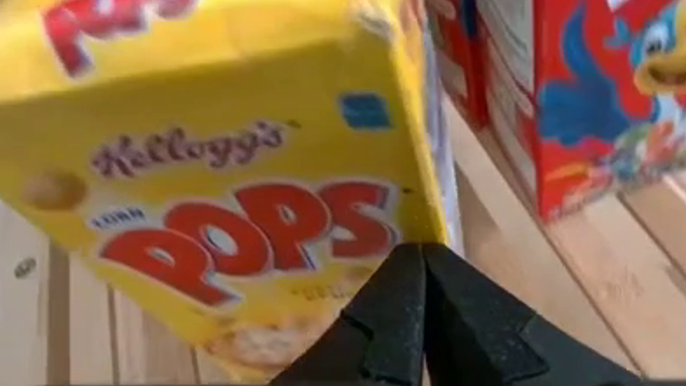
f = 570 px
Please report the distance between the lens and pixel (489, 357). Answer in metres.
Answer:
0.064
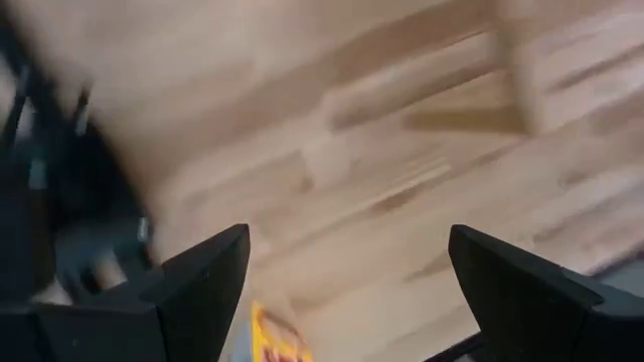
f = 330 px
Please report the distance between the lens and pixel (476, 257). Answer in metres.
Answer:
0.091
